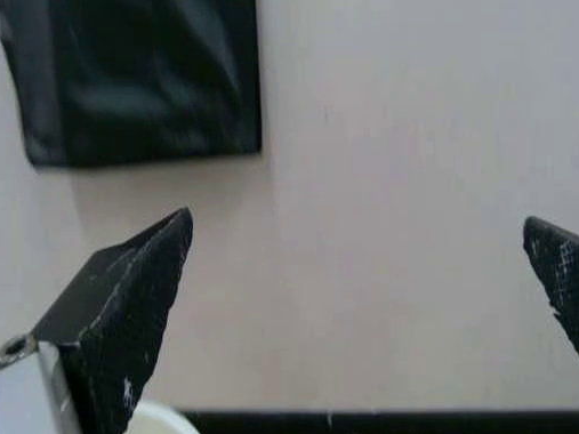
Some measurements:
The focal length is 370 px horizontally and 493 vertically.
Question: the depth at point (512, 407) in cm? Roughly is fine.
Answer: about 59cm

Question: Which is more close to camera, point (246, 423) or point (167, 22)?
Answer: point (167, 22)

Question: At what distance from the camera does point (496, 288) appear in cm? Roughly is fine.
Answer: about 54cm

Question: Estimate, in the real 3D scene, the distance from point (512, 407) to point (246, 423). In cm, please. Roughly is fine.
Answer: about 45cm

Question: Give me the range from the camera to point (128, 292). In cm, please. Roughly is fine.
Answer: about 9cm

